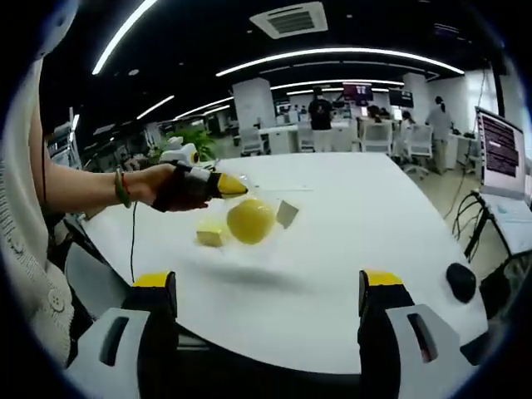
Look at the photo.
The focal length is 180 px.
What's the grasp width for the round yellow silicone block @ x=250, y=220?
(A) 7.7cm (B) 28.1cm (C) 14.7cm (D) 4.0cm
(A)
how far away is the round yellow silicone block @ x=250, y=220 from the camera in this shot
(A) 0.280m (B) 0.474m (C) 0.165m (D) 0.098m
(A)
